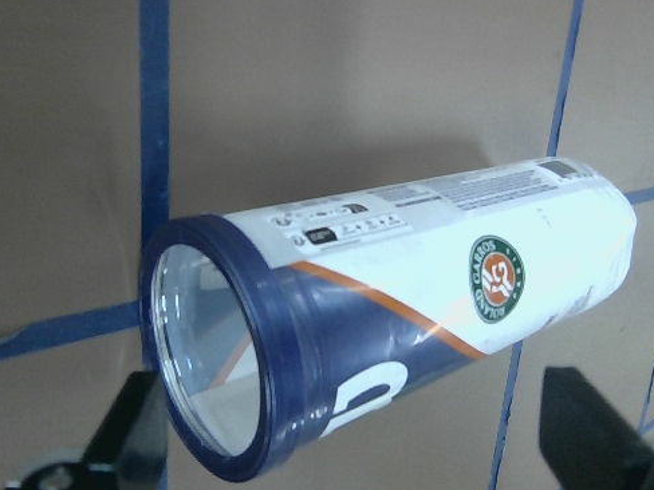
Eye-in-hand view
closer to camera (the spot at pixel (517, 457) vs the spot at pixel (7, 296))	spot at pixel (7, 296)
